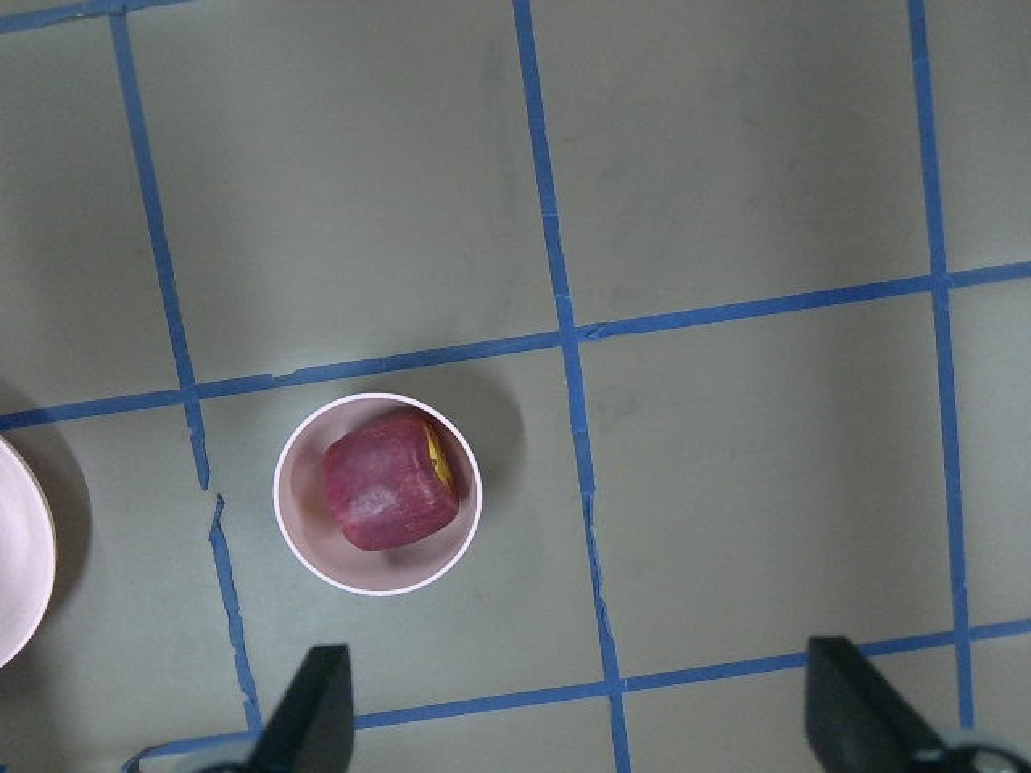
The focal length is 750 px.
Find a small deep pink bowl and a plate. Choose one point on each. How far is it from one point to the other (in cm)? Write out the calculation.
Small deep pink bowl: at (371, 572), depth ≈ 44.6 cm
Plate: at (26, 522), depth ≈ 47.6 cm
Gap across the image ≈ 22.8 cm
Depth gap = 47.6 - 44.6 = 3.0 cm
Distance = √(gap across the image² + depth gap²) = √(22.8² + 3.0²) = 23.0 cm
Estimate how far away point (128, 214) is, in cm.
45.6
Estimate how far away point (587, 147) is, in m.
0.45
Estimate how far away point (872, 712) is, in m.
0.12
